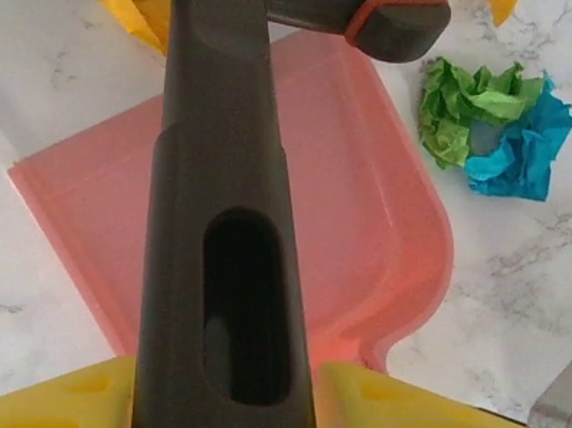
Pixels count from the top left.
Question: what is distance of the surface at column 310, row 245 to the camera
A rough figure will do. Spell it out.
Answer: twenty-four centimetres

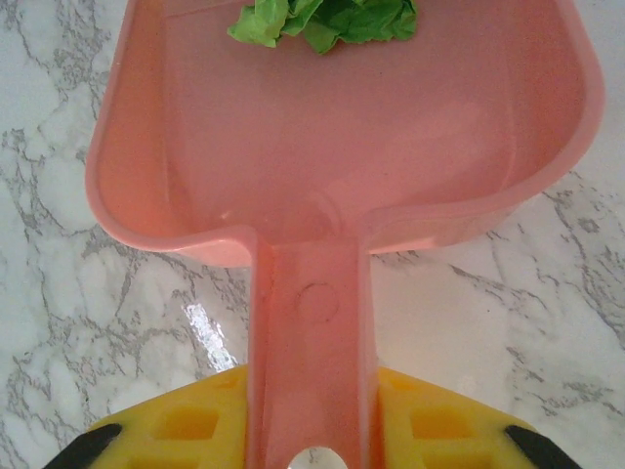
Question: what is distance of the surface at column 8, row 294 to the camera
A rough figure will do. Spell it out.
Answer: fifteen centimetres

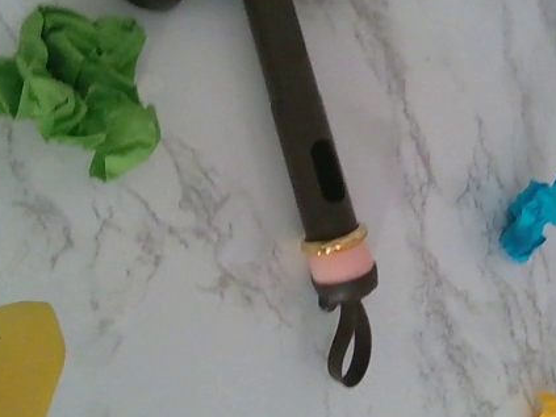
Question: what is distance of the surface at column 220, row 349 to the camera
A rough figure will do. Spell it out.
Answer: twenty-two centimetres

